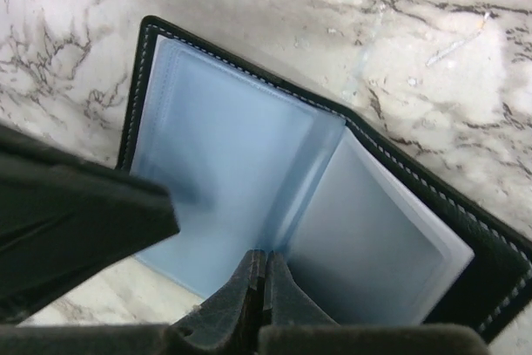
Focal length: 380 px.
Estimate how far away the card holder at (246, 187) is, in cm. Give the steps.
Actual size: about 16.3 cm
Edge pixels: (123, 129), (514, 315)
Apparent size = sqrt((514 - 123)^2 + (315 - 129)^2) = 433 px
Depth = focal length * actual size / apparent size = 380 * 16.3 / 433 = 14.3 cm
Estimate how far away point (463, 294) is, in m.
0.128
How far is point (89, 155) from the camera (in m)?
0.190
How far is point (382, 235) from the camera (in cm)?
13.3
